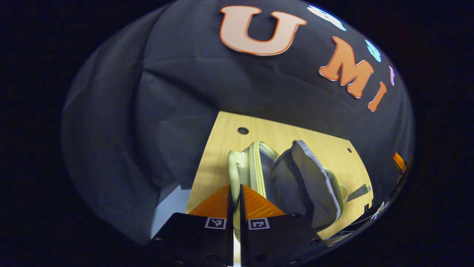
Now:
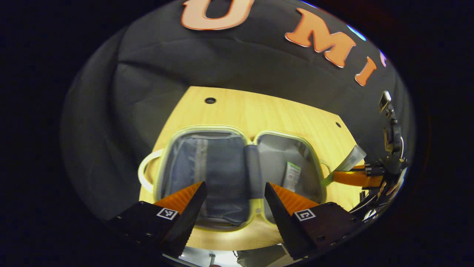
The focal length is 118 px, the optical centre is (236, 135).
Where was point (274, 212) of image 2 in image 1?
on the gripper
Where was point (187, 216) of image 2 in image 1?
on the gripper
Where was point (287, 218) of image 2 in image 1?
on the gripper
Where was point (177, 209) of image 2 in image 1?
on the gripper
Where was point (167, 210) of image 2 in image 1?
on the gripper
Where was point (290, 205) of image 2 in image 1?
on the gripper
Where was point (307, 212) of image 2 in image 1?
on the gripper
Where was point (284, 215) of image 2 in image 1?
on the gripper
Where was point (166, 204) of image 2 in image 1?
on the gripper
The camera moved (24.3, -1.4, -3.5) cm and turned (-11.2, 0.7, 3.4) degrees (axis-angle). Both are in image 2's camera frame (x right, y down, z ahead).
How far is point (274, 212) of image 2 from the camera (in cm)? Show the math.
Match in image 1: it moves with the camera, so can't triangulate
Depth ≈ 9.4 cm
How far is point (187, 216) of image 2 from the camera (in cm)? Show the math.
Match in image 1: it moves with the camera, so can't triangulate
Depth ≈ 7.0 cm
